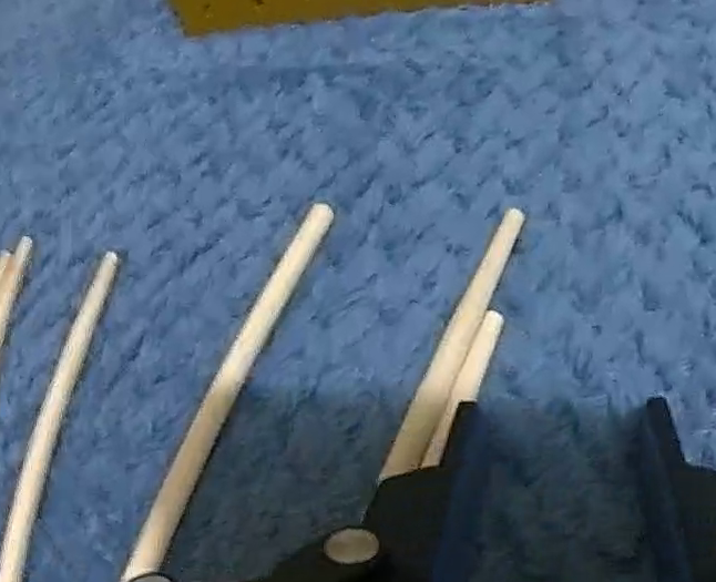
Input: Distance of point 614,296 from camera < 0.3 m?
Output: yes
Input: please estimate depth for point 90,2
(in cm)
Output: 32.7 cm
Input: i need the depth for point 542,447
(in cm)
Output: 12.4 cm
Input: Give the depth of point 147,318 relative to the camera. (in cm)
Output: 17.3 cm
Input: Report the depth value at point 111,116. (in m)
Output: 0.243 m
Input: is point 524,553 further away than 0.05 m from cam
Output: yes
